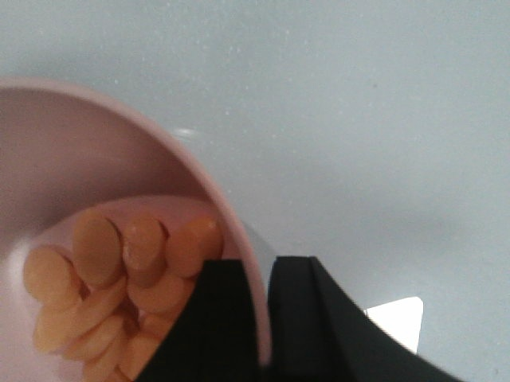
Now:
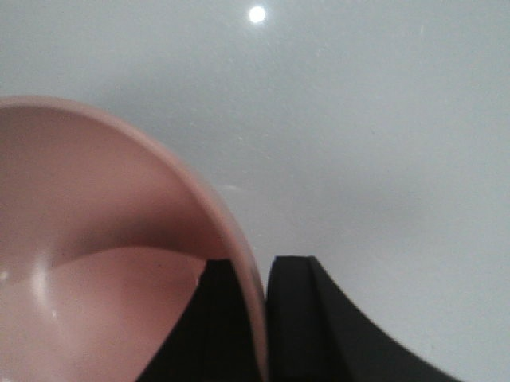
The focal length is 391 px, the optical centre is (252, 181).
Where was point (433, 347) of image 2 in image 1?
[487, 364]
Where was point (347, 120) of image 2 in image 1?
[326, 64]
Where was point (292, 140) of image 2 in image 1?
[249, 108]
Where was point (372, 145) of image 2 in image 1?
[367, 95]
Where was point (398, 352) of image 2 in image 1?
on the gripper
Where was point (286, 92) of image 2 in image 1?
[229, 35]
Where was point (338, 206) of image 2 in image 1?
[331, 194]
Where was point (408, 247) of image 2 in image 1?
[437, 234]
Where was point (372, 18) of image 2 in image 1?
out of view
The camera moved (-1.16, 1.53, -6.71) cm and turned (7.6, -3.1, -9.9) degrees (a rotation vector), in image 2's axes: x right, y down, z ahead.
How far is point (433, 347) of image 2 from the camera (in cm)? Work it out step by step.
Match in image 1: (487, 364)
Lens distortion: small
With the camera's turn undone = (487, 364) rotated by (-7.6, 3.1, 9.9) degrees = (494, 485)
Disparity in y = 485 - 347 = 138 px
Pixels from centre = 485 - 181 = 304 px
Depth = (focal length · move down - pixels from centre · move ahead) / disparity = (391 · 1.53 - 304 · (-6.71)) / 138 = (598.23 - (-2039.84)) / 138 = 2638.07 / 138 = 19.1 cm
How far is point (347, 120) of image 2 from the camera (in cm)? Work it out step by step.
Match in image 1: (326, 64)
Lens distortion: small
With the camera's turn undone = (326, 64) rotated by (-7.6, 3.1, 9.9) degrees = (360, 133)
Disparity in x = 360 - 347 = 13 px
Pixels from centre = 360 - 252 = 108 px
Depth = (focal length · move right - pixels from centre · move ahead) / disparity = (391 · (-1.16) - 108 · (-6.71)) / 13 = (-453.56 - (-724.68)) / 13 = 271.12 / 13 = 20.9 cm
